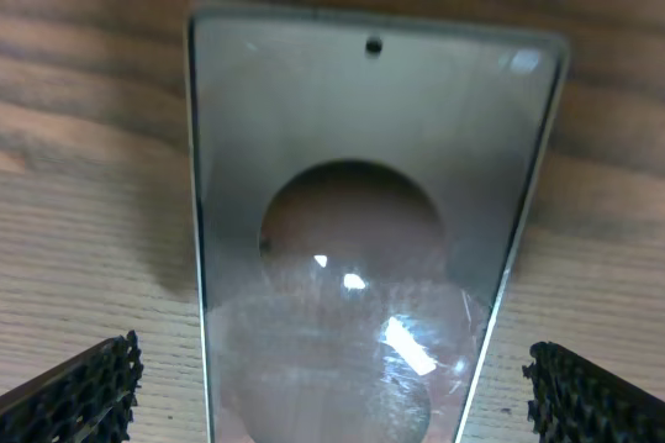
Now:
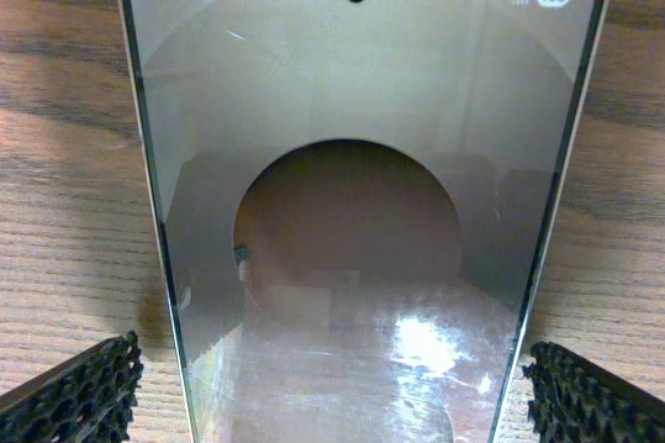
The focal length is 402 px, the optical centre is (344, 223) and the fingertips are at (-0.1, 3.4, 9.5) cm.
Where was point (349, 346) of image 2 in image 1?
[348, 329]
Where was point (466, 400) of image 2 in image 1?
[444, 379]
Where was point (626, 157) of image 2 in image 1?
[580, 186]
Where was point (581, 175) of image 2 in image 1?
[543, 198]
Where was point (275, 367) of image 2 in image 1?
[284, 344]
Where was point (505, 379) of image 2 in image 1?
[476, 362]
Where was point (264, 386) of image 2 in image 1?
[272, 361]
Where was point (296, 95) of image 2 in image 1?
[320, 123]
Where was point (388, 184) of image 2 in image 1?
[388, 197]
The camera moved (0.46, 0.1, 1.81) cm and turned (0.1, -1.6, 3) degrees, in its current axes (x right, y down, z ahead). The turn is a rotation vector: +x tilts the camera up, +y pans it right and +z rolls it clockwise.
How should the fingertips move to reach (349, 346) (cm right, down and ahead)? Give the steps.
In image 1: (348, 329)
Lens distortion: small
Without the rotation = (348, 329) rotated by (-0.1, 1.6, -3) degrees = (365, 329)
Shift in y = 329 − 346 = -17 px
Pixels from centre = 329 − 223 = 106 px
Depth = (focal length × move down − pixels from centre × move ahead) / shift = (402 × 0.1 − 106 × 1.81) / (-17) = (40.2 − 191.86) / (-17) = -151.66 / (-17) = 8.9 cm
Right of the camera = (x − centre x) × depth / focal length = (349 − 344) × 8.9 / 402 = 0.1 cm
Down from the camera = (y − centre y) × depth / focal length = (346 − 223) × 8.9 / 402 = 2.7 cm
Offset = (right, down, depth) − fingertips = (0.1, 2.7, 8.9) − (-0.1, 3.4, 9.5) = (0.2, -0.7, -0.6) cm
Between the fingers? yes
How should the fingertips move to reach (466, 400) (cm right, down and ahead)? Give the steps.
In image 1: (444, 379)
Lens distortion: small
Without the rotation = (444, 379) rotated by (-0.1, 1.6, -3) degrees = (464, 375)
Shift in y = 375 − 400 = -25 px
Pixels from centre = 375 − 223 = 152 px
Depth = (focal length × move down − pixels from centre × move ahead) / shift = (402 × 0.1 − 152 × 1.81) / (-25) = (40.2 − 275.12) / (-25) = -234.92 / (-25) = 9.4 cm
Right of the camera = (x − centre x) × depth / focal length = (466 − 344) × 9.4 / 402 = 2.9 cm
Down from the camera = (y − centre y) × depth / focal length = (400 − 223) × 9.4 / 402 = 4.1 cm
Offset = (right, down, depth) − fingertips = (2.9, 4.1, 9.4) − (-0.1, 3.4, 9.5) = (3.0, 0.7, -0.1) cm
Between the fingers? maybe
